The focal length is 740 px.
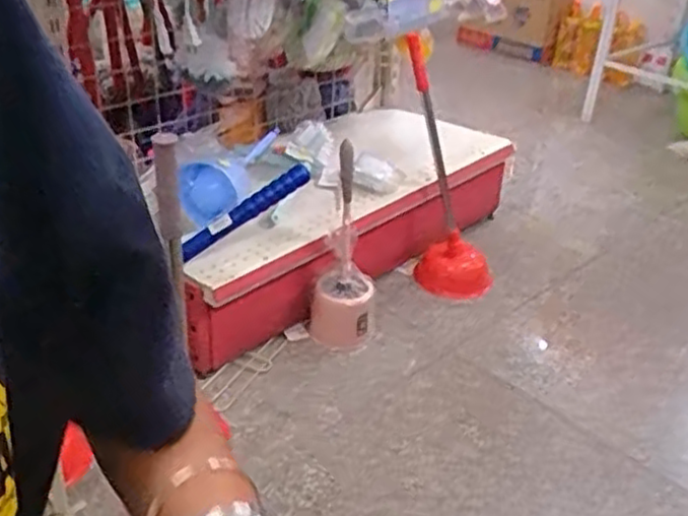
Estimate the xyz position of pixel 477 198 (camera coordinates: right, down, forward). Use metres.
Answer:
(0.308, -0.137, 1.702)

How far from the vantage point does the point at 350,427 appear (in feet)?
3.68

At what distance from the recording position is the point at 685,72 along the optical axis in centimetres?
218.5

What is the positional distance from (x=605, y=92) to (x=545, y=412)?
5.857 feet

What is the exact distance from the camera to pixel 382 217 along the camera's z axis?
1.57 metres

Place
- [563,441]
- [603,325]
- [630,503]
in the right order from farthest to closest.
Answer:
[603,325]
[563,441]
[630,503]

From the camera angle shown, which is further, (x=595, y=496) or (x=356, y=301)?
(x=356, y=301)

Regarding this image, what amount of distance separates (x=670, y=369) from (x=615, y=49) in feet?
5.36

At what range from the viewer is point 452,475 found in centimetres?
105.5

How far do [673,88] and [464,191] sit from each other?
1.03m

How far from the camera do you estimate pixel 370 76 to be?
1.77 meters

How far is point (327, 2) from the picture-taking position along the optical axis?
50.55 inches

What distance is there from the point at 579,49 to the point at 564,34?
16.2 centimetres

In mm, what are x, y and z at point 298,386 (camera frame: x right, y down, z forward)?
(-72, 205, 1178)

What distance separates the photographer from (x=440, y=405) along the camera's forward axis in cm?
118.4

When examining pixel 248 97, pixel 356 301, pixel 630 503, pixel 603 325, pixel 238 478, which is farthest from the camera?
pixel 248 97

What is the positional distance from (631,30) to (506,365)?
5.644ft

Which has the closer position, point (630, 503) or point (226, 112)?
point (630, 503)

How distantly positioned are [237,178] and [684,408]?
2.698 ft

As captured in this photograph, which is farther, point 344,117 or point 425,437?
point 344,117

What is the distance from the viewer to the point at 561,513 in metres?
1.02

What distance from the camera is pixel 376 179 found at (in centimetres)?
137.7

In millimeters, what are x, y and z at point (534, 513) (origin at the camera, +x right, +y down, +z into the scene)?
(262, 352, 1015)
